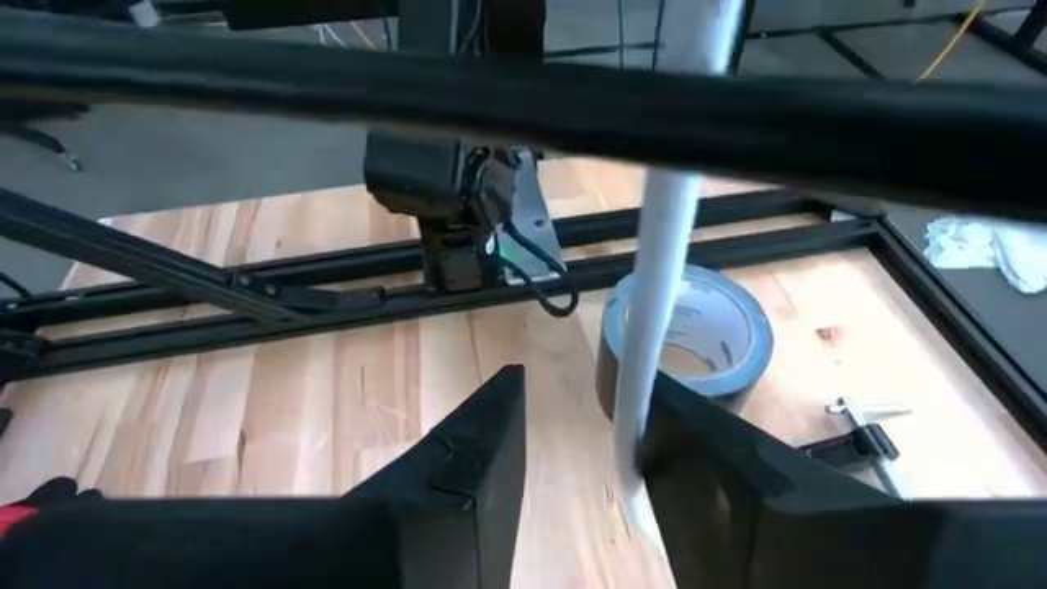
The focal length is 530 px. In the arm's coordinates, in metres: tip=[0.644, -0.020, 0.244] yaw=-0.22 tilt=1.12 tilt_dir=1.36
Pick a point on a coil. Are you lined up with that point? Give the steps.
Coil: at (718, 328)
Spot straight below the gripper: below the picture
Error right in the picture ≈ 0.112 m
Error up in the picture ≈ 0.174 m
Picture right, in the arm's axes = (cos(yaw), sin(yaw)) = (cos(-0.22), sin(-0.22)) = (0.976, -0.218)
Picture up, in the arm's axes = (-sin(yaw), cos(yaw)) = (0.218, 0.976)
Move = error right × picture right + error up × picture up = 0.112 × (0.976, -0.218) + 0.174 × (0.218, 0.976) = (0.147, 0.145) m
Goal = tip + move = (0.644, -0.020) + (0.147, 0.145) = (0.791, 0.125) m
Length of the move = √(0.147² + 0.145²) = 0.206 m
Lined up (within 0.02 m)? 0.206 ≥ 0.02, so no
